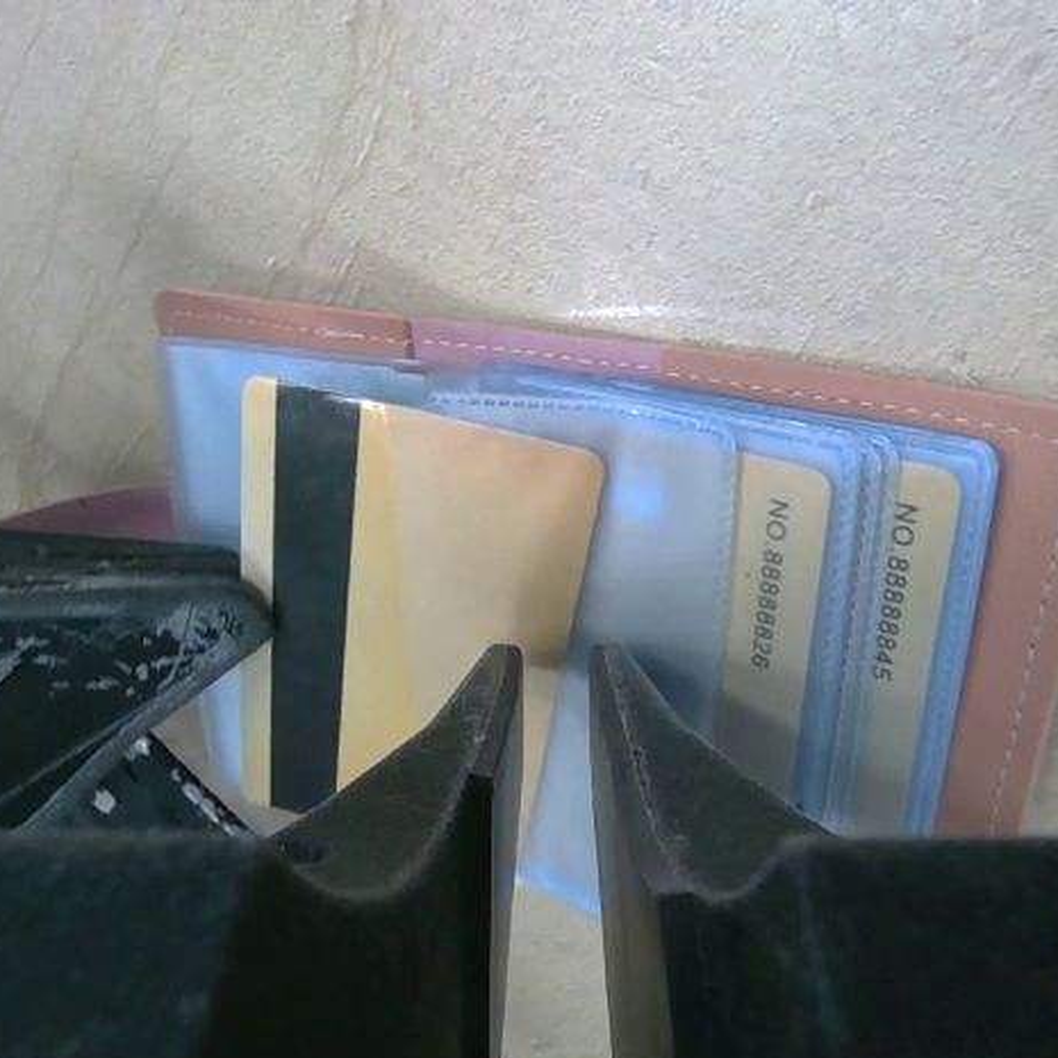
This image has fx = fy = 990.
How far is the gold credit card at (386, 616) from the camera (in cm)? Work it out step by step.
True span ≈ 5.2 cm
Opposite edges: (262, 591), (565, 654)
Span in pixels = √((565 - 262)² + (654 - 591)²) = 309 px
Depth = focal length × true span / span in pixels = 990 × 5.2 / 309 = 16.7 cm
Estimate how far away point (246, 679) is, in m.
0.173
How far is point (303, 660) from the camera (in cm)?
16.7
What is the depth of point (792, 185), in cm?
12.3
